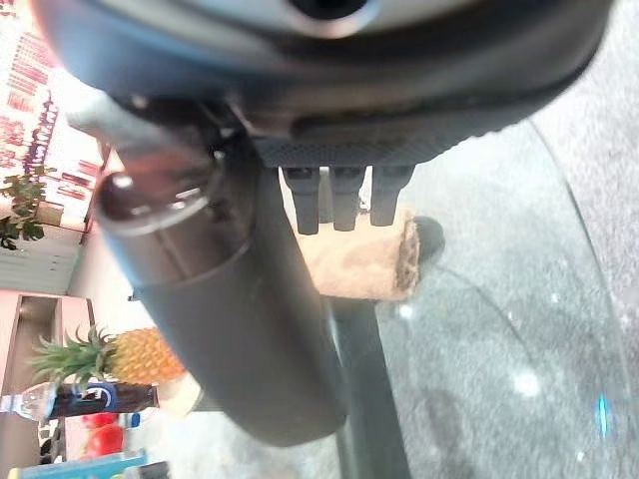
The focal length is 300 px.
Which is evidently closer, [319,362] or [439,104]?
[439,104]

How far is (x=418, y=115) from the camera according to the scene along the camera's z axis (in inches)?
1.89

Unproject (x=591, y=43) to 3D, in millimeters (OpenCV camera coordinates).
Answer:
(40, -30, 44)

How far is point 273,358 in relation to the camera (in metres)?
0.07

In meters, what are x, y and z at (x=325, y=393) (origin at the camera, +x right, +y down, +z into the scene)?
(0.002, 0.044, 0.090)

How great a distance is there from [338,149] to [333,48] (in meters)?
0.03

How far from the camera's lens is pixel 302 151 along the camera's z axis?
0.06 m

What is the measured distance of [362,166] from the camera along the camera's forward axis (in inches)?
3.03

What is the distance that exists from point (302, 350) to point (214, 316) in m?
0.03

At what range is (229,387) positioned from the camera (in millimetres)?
76

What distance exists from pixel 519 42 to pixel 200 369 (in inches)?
3.27

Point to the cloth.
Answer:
(363,261)

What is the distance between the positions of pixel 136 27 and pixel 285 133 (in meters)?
0.03

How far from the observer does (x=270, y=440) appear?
0.10 m

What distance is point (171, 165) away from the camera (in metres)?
0.05

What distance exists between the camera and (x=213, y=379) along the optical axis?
7.4 cm

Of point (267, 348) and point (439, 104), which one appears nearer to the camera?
point (439, 104)
